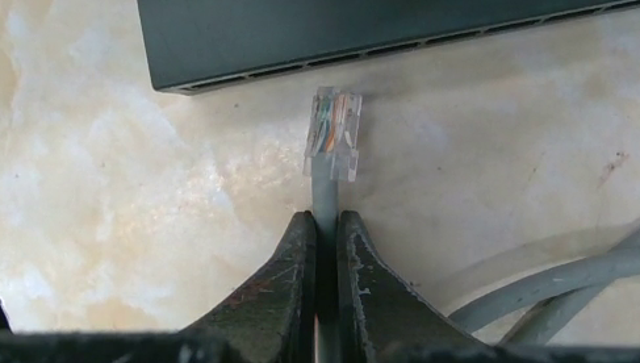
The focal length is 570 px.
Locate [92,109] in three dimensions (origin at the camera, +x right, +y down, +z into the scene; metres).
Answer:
(-0.062, -0.020, 0.157)

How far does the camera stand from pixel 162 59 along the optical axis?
129 mm

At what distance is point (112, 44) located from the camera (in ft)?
0.509

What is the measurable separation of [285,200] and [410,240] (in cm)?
3.5

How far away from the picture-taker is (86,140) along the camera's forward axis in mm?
158

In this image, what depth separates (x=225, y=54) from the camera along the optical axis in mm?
127

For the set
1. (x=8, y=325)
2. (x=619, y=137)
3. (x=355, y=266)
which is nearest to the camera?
(x=355, y=266)

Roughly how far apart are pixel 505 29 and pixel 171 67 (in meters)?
0.084

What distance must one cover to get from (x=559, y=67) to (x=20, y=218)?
15.2 cm

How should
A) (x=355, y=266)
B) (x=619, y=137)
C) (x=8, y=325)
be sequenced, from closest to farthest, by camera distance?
1. (x=355, y=266)
2. (x=619, y=137)
3. (x=8, y=325)

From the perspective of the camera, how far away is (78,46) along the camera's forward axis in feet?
0.513

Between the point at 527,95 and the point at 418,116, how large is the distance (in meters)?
0.029

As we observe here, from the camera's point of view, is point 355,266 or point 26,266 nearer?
point 355,266

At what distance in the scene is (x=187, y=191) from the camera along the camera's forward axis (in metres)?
0.156

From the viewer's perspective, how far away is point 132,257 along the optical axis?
0.159 metres

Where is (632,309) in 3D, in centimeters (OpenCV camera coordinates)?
(8.2, 3.4, 14.7)

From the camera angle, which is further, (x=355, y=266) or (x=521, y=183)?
(x=521, y=183)

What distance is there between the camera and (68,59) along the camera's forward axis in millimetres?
157

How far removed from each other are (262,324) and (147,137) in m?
0.091

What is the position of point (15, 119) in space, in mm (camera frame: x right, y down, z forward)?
(-84, -17, 160)

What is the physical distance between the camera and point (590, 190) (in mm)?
146

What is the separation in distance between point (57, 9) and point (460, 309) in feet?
0.447
